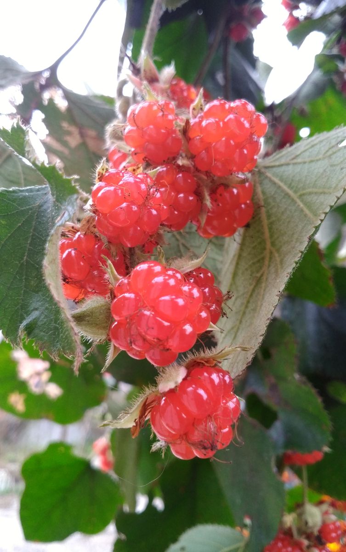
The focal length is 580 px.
Query: I need to know: is the red raspberry located at [157, 313] over 0.2 m from the camera? Answer yes or no.
Result: no
Query: What is the true 3D distance from the spot at pixel [29, 226] to the red raspberry located at [157, 313]? Measure in m.
Result: 0.025 m
Query: How far from the camera would you say the spot at pixel [29, 226] is? Measure in m.
Result: 0.089 m
Query: Estimate depth: the spot at pixel [194, 398]. Measure in m.
Result: 0.082 m
Query: Less than 0.2 m between the lens and the spot at pixel [184, 146]? Answer yes or no.
Result: yes
Query: Give an estimate of the distance between the spot at pixel [194, 398] and the spot at pixel [93, 269]. Measure in m.
Result: 0.025 m
Query: Along the viewing direction, how far away is the spot at pixel [93, 269]? Measure in m.
Result: 0.089 m
